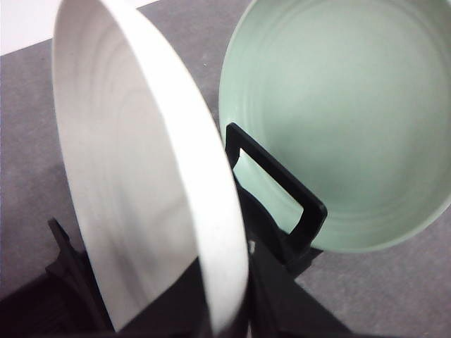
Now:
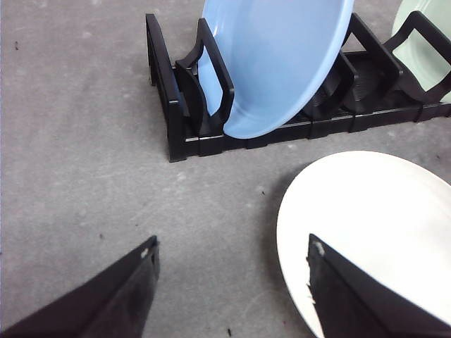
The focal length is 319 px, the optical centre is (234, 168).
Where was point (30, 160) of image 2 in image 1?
out of view
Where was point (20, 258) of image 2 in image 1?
out of view
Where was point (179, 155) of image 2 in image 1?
out of view
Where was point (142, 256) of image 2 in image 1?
on the gripper
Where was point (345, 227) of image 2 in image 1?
out of view
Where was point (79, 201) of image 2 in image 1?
out of view
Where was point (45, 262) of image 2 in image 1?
out of view
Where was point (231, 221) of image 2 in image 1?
out of view
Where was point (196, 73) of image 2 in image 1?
out of view
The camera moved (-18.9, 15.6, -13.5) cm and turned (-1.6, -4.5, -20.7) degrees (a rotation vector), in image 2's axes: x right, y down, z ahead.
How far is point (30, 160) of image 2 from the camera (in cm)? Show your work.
Same point in image 1: out of view, so can't triangulate
Depth by eye ≈ 29.1 cm
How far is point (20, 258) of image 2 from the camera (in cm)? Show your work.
Same point in image 1: out of view, so can't triangulate
Depth by eye ≈ 24.3 cm
